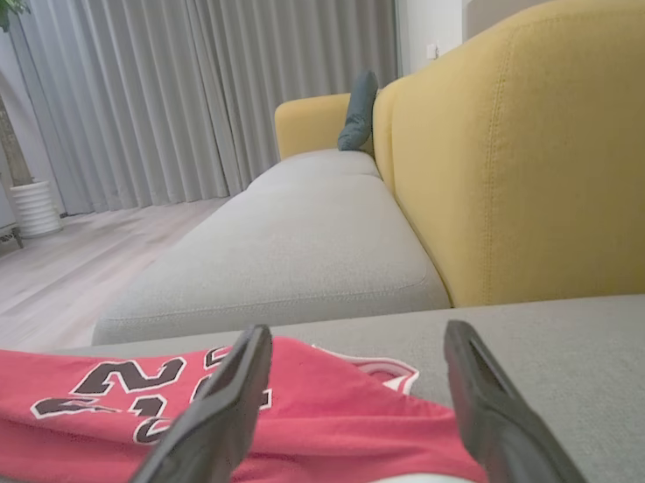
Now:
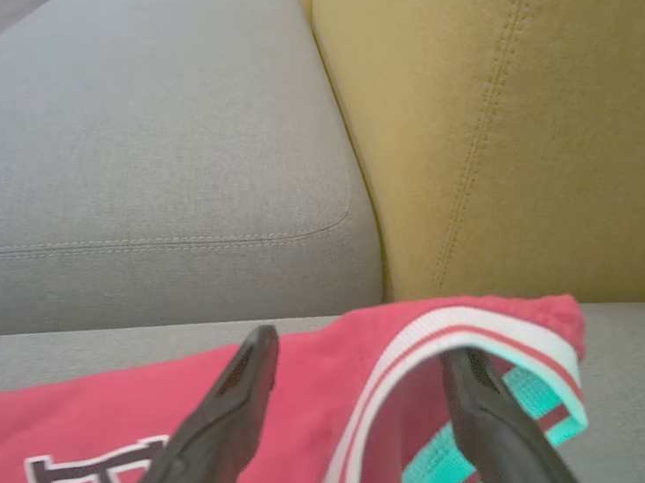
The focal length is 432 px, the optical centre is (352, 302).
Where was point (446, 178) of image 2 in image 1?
[477, 239]
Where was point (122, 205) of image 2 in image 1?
[295, 280]
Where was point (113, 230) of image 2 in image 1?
[291, 292]
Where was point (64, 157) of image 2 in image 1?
[262, 263]
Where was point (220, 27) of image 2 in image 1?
[335, 201]
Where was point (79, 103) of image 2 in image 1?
[264, 241]
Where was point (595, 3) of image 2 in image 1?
[525, 138]
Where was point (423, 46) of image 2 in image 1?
[454, 177]
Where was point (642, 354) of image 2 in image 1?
[601, 303]
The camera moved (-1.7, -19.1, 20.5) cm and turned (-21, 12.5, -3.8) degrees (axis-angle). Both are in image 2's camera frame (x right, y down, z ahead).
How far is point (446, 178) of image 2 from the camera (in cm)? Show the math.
In image 1: (477, 239)
Lens distortion: small
Without the rotation = (477, 239) rotated by (21, -12.5, 3.8) degrees = (398, 73)
Disparity in y = 73 - 178 = -105 px
Pixels from centre = 73 - 302 = -229 px
Depth = (focal length · move down - pixels from centre · move ahead) / disparity = (432 · (-19.1) - (-229) · 20.5) / (-105) = (-8251.2 - (-4694.5)) / (-105) = -3556.7 / (-105) = 33.9 cm
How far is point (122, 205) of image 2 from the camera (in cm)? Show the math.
In image 1: (295, 280)
Lens distortion: small
Without the rotation = (295, 280) rotated by (21, -12.5, 3.8) degrees = (190, 95)
Disparity in y = 95 - 205 = -110 px
Pixels from centre = 95 - 302 = -207 px
Depth = (focal length · move down - pixels from centre · move ahead) / disparity = (432 · (-19.1) - (-207) · 20.5) / (-110) = (-8251.2 - (-4243.5)) / (-110) = -4007.7 / (-110) = 36.4 cm
